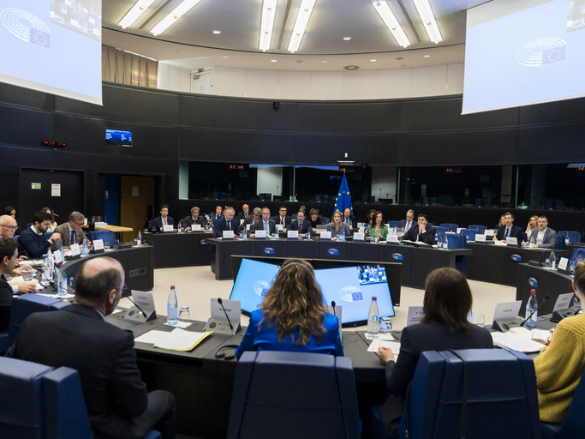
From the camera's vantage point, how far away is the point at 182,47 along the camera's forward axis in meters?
11.6

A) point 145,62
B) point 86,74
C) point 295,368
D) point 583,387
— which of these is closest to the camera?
point 295,368

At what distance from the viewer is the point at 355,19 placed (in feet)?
31.4

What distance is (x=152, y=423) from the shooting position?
2048 mm

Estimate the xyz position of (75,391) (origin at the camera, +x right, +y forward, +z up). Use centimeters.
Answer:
(-75, 150, -59)

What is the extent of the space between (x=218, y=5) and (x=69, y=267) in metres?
6.51

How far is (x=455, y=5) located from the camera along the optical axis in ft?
29.0

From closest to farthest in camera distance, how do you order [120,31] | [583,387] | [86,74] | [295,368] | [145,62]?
[295,368] → [583,387] → [86,74] → [120,31] → [145,62]

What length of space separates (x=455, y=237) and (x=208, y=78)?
29.9 feet

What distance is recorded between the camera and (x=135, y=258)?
22.1ft

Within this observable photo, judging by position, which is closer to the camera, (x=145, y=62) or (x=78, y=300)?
(x=78, y=300)

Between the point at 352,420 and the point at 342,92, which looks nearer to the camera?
the point at 352,420

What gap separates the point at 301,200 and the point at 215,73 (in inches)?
191

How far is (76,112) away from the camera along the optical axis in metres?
9.46

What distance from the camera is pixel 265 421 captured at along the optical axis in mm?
1717

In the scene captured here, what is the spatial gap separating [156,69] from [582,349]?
13270mm

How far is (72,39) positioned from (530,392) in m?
8.17

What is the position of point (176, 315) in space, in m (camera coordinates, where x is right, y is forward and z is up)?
(-0.83, 3.13, -0.69)

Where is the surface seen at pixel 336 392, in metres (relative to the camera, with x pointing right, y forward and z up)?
(0.16, 1.67, -0.65)

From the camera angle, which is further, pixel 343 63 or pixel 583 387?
pixel 343 63

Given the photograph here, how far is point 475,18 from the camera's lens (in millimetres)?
9125

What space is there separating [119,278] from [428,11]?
893cm

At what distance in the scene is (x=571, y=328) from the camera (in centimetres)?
209
